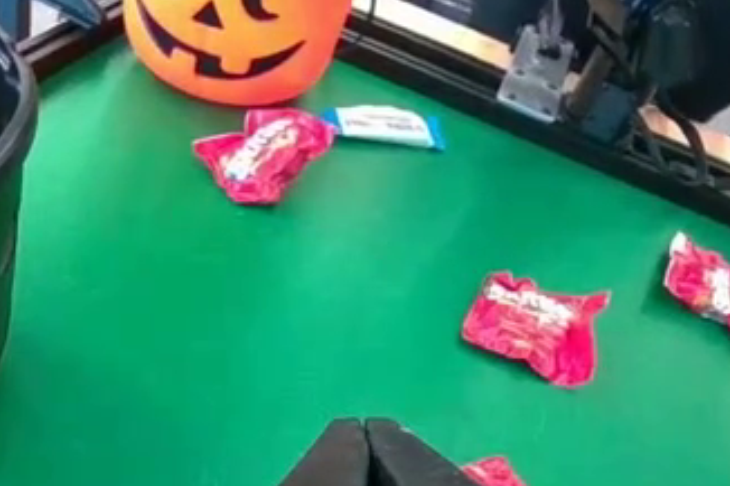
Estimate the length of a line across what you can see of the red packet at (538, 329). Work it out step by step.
Real size ≈ 7.3 cm
Endpoints: (466, 315), (594, 341)
Size in the image = √((594 − 466)² + (341 − 315)²) = 131 px
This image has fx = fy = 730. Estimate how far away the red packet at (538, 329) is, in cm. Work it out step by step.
Distance = focal length × real size / size in the image = 730 × 7.3 / 131 = 40.7 cm
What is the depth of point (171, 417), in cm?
32.4
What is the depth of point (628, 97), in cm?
55.0
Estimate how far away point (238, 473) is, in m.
0.31
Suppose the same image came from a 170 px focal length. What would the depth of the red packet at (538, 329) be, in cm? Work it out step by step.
Distance = focal length × real size / size in the image = 170 × 7.3 / 131 = 9.5 cm
